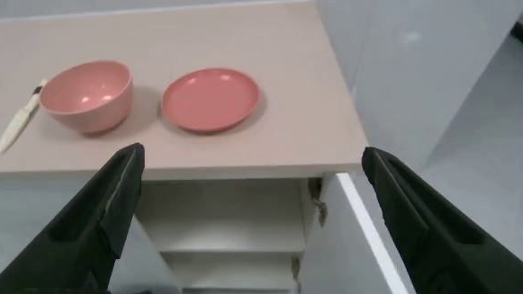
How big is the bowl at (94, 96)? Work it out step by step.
True size ≈ 14.3 cm
Edges: (42, 107), (132, 89)
Apparent size = √((132 − 42)² + (107 − 89)²) = 92 px
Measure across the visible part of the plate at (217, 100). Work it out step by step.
True size ≈ 17.2 cm
Edges: (162, 100), (258, 100)
Apparent size = 258 − 162 = 96 px
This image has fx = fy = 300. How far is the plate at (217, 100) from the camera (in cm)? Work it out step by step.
Depth = focal length × true size / apparent size = 300 × 17.2 / 96 = 53.8 cm
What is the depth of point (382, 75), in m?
1.028
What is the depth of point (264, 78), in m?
0.599
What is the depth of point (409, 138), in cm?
128.0
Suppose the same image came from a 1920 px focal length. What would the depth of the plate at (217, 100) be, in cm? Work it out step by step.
Depth = focal length × true size / apparent size = 1920 × 17.2 / 96 = 344.0 cm
